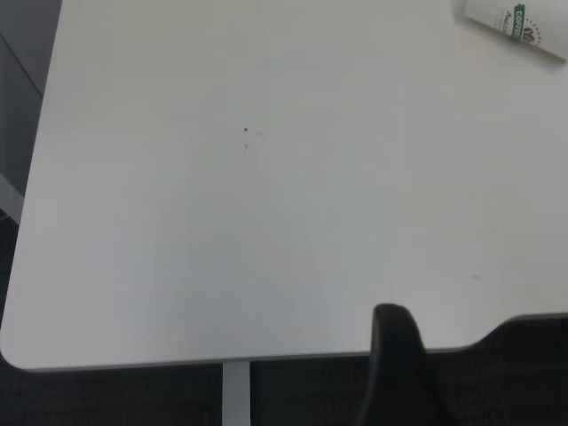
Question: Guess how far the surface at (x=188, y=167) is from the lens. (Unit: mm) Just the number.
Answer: 546

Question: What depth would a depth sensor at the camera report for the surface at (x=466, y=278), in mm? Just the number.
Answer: 483

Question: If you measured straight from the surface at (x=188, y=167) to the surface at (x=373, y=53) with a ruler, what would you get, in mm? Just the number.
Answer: 240

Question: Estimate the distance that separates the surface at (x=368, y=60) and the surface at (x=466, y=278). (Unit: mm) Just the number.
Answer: 263

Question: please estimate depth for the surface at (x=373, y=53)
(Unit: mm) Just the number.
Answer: 603

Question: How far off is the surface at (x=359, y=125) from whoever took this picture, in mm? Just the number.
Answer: 561

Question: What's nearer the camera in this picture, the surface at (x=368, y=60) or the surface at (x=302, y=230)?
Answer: surface at (x=302, y=230)

